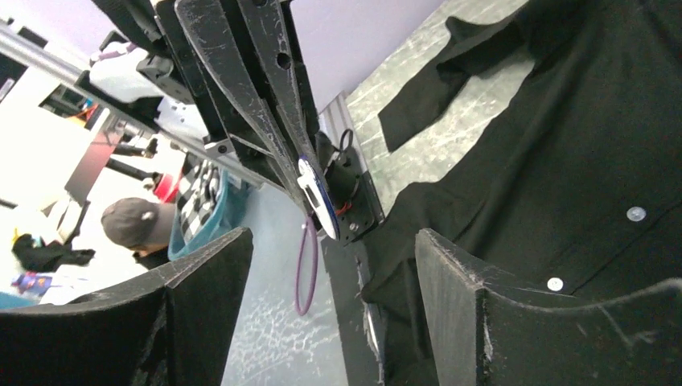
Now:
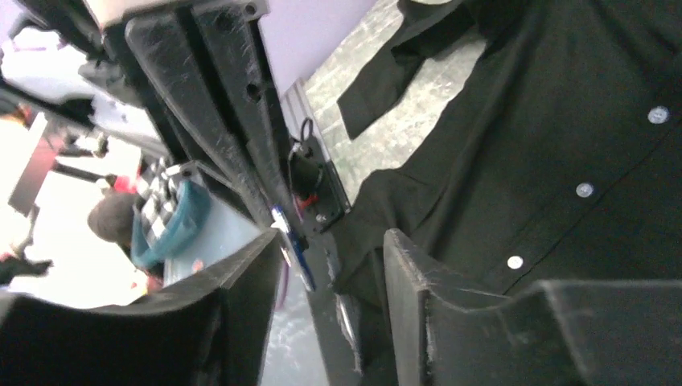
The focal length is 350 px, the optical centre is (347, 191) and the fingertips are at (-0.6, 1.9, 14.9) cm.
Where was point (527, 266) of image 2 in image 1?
[568, 289]
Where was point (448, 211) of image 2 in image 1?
[485, 228]
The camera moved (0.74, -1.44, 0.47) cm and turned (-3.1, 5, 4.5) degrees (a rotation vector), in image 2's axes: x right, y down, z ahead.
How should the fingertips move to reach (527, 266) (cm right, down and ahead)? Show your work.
In image 1: (568, 289)
Lens distortion: small
Corrected for the turn = (568, 289) rotated by (3.1, -5, -4.5) degrees = (531, 249)
Parallax in y = 249 - 266 = -17 px
Pixels from centre = 249 - 191 = 58 px
Depth = (focal length * move down - pixels from centre * move ahead) / parallax = (350 * (-1.44) - 58 * 0.47) / (-17) = (-504 - 27.26) / (-17) = -531.26 / (-17) = 31.3 cm
Right of the camera: about 16.3 cm
Down from the camera: about 6.8 cm
Offset = (right, down, depth) - fingertips = (16.3, 6.8, 31.3) - (-0.6, 1.9, 14.9) = (16.9, 4.9, 16.4) cm
Between the fingers? no
